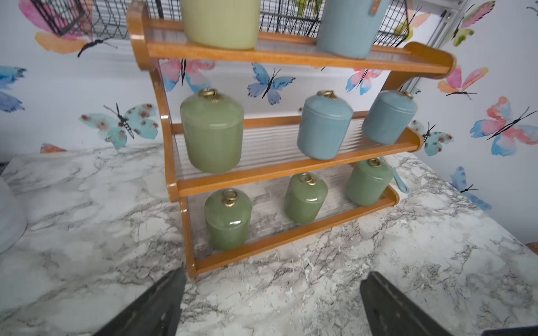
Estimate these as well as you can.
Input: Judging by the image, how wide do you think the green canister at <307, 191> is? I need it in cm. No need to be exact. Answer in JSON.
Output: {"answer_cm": 7}
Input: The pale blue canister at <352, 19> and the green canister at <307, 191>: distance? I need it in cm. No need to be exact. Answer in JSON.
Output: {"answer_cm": 24}
